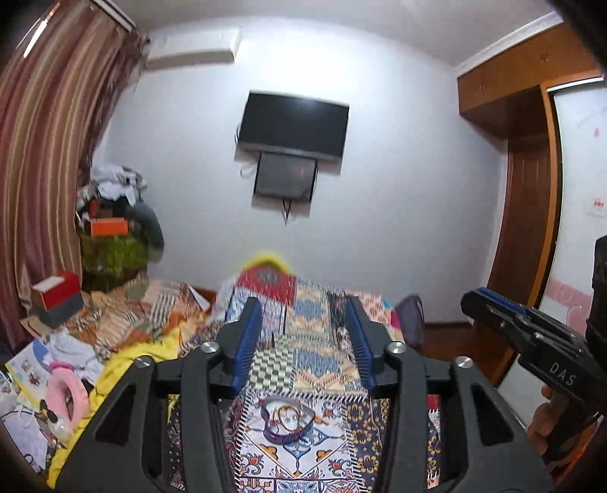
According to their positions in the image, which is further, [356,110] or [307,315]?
[356,110]

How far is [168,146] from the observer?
1485 millimetres

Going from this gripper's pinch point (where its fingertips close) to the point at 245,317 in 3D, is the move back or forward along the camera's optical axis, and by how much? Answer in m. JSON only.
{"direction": "back", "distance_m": 0.031}

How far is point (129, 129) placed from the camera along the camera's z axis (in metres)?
1.412

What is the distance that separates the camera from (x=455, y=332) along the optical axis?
1.859 meters

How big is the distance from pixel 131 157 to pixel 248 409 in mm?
2032

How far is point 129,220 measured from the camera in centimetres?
126.3

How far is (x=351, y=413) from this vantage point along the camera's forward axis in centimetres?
39.6

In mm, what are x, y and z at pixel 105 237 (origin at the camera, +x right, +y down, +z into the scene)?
(-1309, -45, 1118)

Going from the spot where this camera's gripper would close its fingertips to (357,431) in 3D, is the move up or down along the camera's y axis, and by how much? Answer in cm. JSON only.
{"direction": "down", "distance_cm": 33.6}

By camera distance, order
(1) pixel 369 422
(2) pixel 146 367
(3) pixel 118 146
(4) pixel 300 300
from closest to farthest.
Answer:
(2) pixel 146 367
(1) pixel 369 422
(4) pixel 300 300
(3) pixel 118 146

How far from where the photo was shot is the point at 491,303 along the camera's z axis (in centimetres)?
11.8

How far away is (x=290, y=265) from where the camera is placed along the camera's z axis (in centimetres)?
173.3

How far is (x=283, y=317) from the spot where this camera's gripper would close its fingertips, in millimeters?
754

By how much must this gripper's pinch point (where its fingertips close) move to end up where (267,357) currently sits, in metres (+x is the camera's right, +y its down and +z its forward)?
(-0.089, 0.236, 0.377)

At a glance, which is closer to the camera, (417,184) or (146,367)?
(146,367)

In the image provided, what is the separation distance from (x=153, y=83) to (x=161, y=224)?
129.4 centimetres

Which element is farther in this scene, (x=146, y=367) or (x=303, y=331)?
(x=303, y=331)

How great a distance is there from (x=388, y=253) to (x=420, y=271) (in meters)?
0.366

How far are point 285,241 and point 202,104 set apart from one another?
1.267 m

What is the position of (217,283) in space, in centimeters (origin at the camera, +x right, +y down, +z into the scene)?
(-68.6, 30.3, 172.7)

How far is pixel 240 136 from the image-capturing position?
4.778 feet

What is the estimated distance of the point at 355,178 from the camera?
162.9 centimetres

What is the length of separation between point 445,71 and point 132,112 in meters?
2.925

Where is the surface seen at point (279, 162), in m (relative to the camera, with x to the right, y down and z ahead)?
(-0.173, -0.552, 1.507)

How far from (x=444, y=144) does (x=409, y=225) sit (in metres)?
0.806

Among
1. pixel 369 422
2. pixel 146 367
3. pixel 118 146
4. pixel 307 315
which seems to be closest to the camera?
pixel 146 367
